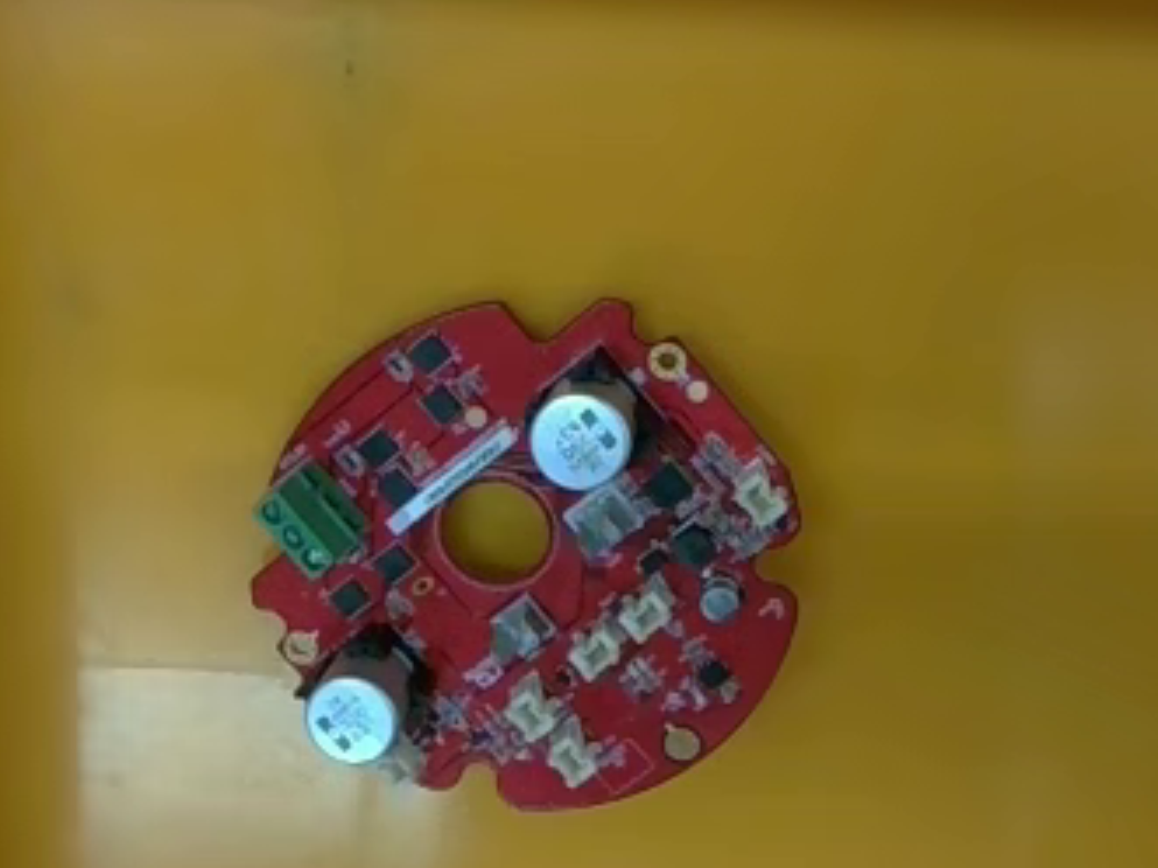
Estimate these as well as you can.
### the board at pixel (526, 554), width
I'd estimate 8.3 centimeters.

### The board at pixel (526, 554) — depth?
It's roughly 24.1 centimeters from the lens.

